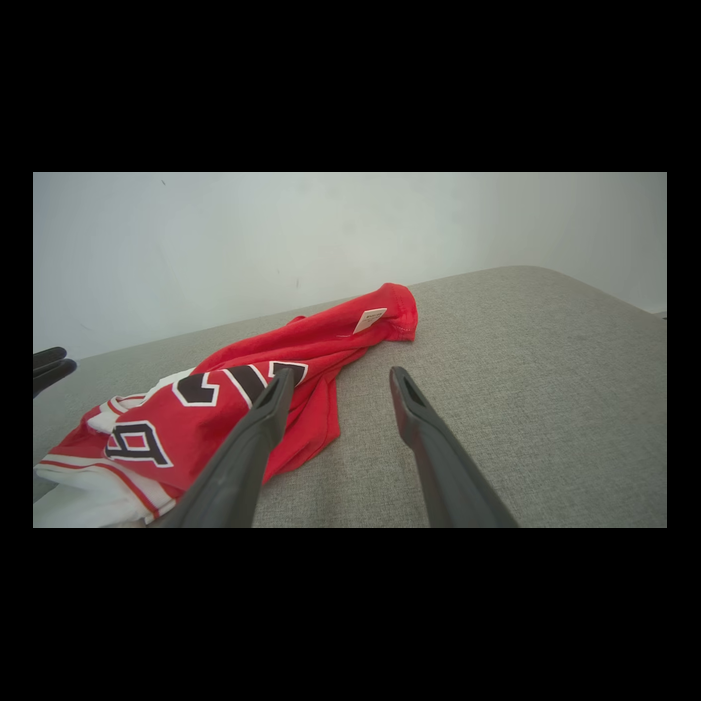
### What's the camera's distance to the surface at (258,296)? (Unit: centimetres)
54.8

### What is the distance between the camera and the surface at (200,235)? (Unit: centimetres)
47.3

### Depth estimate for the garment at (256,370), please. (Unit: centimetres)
16.1

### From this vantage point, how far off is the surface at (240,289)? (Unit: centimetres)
53.8

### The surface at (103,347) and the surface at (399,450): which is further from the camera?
surface at (103,347)

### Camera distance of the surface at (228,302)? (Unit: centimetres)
55.3

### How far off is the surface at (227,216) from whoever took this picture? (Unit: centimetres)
45.6

